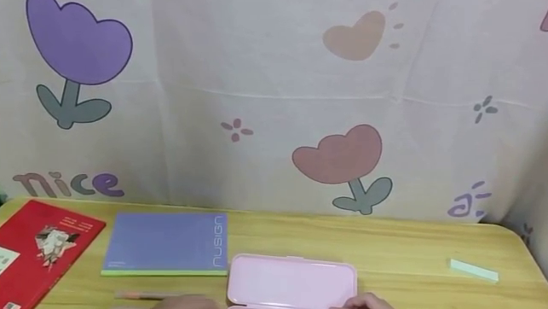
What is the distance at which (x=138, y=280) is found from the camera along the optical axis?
1.989ft

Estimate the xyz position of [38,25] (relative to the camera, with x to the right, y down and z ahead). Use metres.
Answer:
(-0.311, -0.189, 0.518)

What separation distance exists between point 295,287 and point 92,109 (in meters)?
0.44

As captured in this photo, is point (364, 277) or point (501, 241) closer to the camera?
point (364, 277)

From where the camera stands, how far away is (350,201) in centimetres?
75.7

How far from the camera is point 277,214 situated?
764 millimetres

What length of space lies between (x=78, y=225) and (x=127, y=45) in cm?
37.0

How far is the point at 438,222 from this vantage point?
0.80 metres

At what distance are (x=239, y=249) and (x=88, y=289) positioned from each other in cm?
25.9

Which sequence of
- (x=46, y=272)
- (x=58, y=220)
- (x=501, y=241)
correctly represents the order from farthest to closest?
(x=501, y=241) > (x=58, y=220) > (x=46, y=272)

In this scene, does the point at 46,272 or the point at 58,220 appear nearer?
the point at 46,272

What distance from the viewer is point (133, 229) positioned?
690 mm

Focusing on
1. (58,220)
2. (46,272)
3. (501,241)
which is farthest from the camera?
(501,241)

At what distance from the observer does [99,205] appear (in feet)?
2.40

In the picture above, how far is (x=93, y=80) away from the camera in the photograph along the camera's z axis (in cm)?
56.6

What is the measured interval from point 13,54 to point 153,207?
362mm

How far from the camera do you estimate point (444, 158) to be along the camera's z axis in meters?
0.70

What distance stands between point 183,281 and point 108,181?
0.25m

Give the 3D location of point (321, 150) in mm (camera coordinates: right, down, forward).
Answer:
(78, -6, 660)

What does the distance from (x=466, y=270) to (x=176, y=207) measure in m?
0.54

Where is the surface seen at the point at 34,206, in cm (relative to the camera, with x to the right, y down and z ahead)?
(-45.2, 10.7, 70.8)

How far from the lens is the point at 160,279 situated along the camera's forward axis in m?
0.61

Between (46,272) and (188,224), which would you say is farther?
(188,224)
